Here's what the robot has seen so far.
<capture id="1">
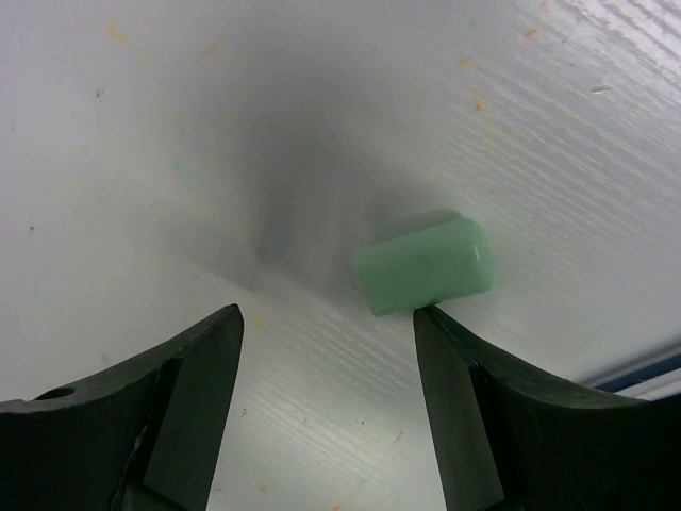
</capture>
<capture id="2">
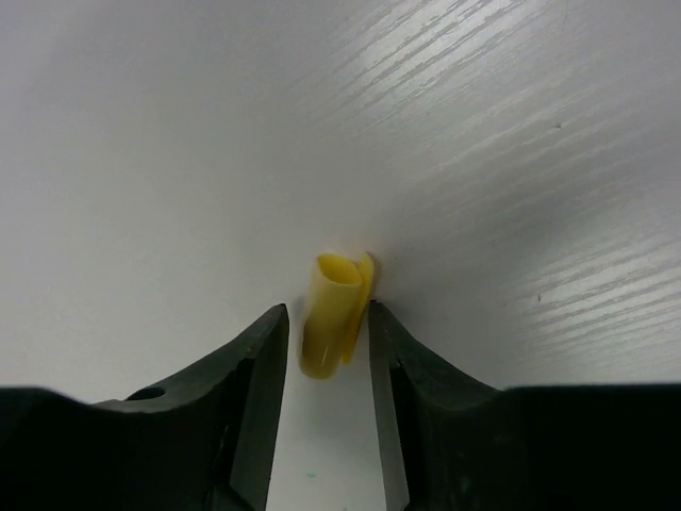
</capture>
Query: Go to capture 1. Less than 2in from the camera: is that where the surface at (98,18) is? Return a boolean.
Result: False
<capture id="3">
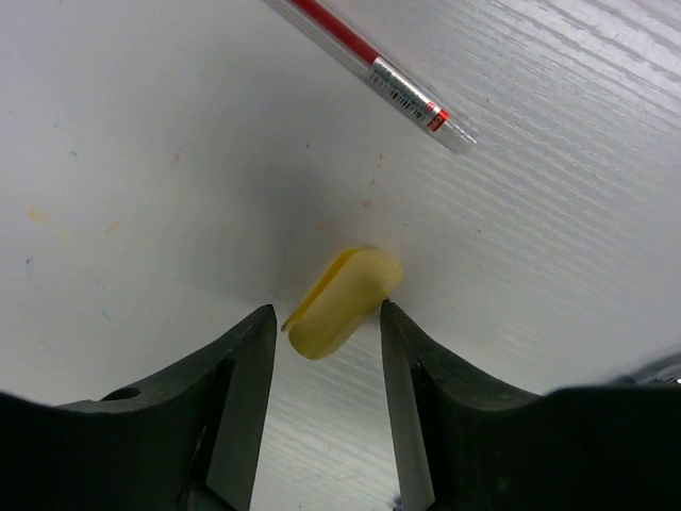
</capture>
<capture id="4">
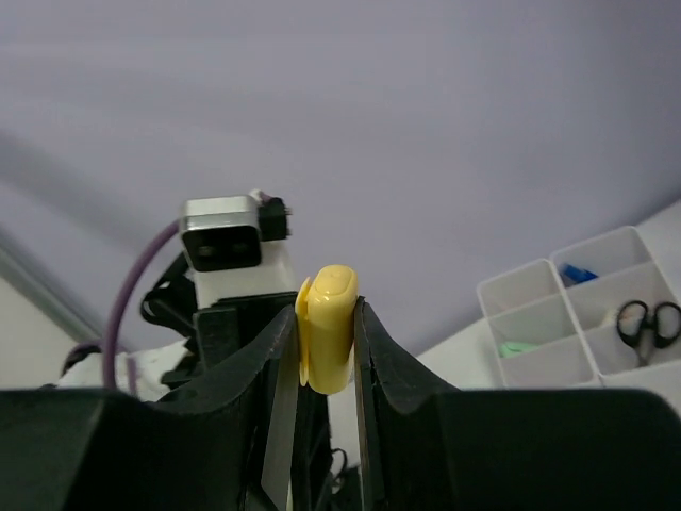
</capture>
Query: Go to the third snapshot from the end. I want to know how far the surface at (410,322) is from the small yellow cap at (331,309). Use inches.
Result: The segment joining the surface at (410,322) and the small yellow cap at (331,309) has a length of 1.2in.
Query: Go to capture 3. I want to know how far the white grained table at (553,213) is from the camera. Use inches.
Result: The distance from the camera to the white grained table at (553,213) is 5.0in.
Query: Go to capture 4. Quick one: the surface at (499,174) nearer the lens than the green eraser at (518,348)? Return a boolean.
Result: False
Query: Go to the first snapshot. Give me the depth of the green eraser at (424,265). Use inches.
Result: The green eraser at (424,265) has a depth from the camera of 5.5in.
